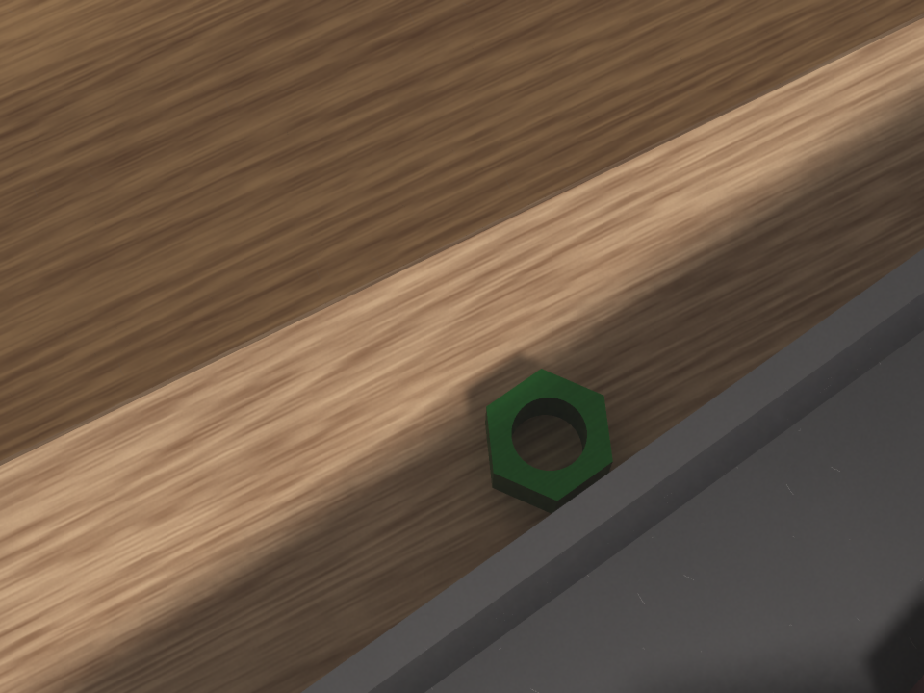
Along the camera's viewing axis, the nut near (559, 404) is 44 centimetres out.
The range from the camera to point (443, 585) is 44 centimetres.
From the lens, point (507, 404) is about 44 centimetres away.
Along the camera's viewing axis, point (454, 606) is 36 centimetres out.
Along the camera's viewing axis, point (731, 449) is 41 centimetres out.
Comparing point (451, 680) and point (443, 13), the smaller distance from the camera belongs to point (451, 680).
